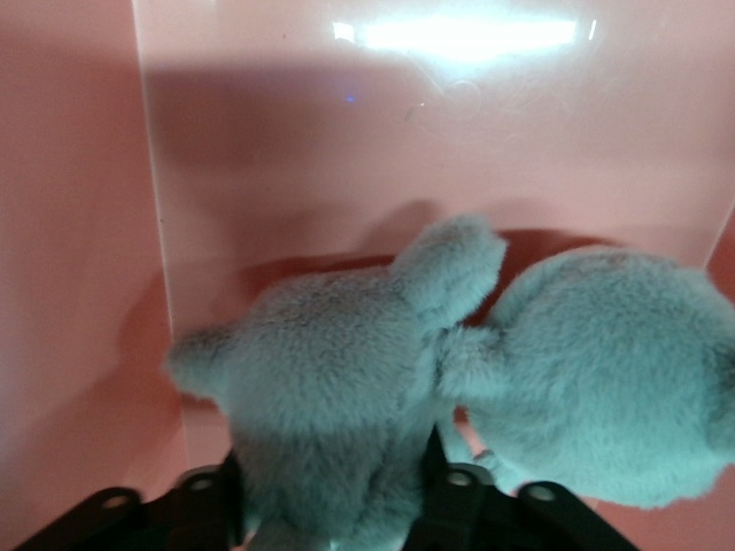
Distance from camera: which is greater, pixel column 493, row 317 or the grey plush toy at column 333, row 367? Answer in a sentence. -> The farther one is pixel column 493, row 317.
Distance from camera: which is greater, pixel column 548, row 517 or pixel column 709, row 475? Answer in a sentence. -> The farther one is pixel column 709, row 475.
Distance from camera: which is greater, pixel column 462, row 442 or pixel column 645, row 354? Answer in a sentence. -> The farther one is pixel column 462, row 442.
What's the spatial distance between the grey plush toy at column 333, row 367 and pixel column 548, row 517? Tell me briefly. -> Looks like 6.0 cm.
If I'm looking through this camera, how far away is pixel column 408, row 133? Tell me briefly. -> Somewhere near 15.2 cm.
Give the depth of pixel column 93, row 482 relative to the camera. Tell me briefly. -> 14.6 cm from the camera.
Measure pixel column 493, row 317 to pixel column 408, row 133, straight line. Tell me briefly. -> Approximately 6.8 cm.
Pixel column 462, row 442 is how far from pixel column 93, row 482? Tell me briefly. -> Somewhere around 12.2 cm.
